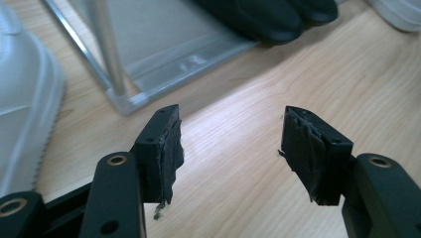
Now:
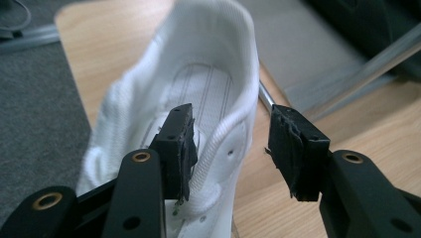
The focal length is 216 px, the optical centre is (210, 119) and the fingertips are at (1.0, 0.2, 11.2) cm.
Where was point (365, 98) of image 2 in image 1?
[226, 66]
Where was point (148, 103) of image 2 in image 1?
out of view
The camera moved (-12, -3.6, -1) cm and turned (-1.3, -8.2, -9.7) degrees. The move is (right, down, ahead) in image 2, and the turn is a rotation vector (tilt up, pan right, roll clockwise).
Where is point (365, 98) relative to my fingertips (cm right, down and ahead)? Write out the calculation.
Same point in image 1: (226, 66)
Lens distortion: small
Corrected for the turn = (226, 66) rotated by (1.3, 8.2, 9.7) degrees = (267, 66)
Disparity in x = 267 − 365 = -98 px
Pixels from centre = 267 − 210 = 57 px
Depth = (focal length × move right − pixels from centre × move ahead) / disparity = (216 × (-12) − 57 × (-1)) / (-98) = (-2592 − (-57)) / (-98) = -2535 / (-98) = 25.9 cm
Right of the camera ≈ 18.8 cm
Down from the camera ≈ -2.5 cm
Offset = (right, down, depth) − fingertips = (18.8, -2.5, 25.9) − (1.0, 0.2, 11.2) = (17.8, -2.7, 14.7) cm
Between the fingers? no
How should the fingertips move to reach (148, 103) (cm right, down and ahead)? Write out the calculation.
Same point in image 1: out of view, so can't triangulate
Estimated depth ≈ 18.2 cm
Right of the camera = (x − centre x) × depth / focal length = (148 − 210) × 18.2 / 216 = -5.2 cm
Down from the camera = (y − centre y) × depth / focal length = (103 − 119) × 18.2 / 216 = -1.3 cm
Offset = (right, down, depth) − fingertips = (-5.2, -1.3, 18.2) − (1.0, 0.2, 11.2) = (-6.2, -1.5, 7.0) cm
Between the fingers? no
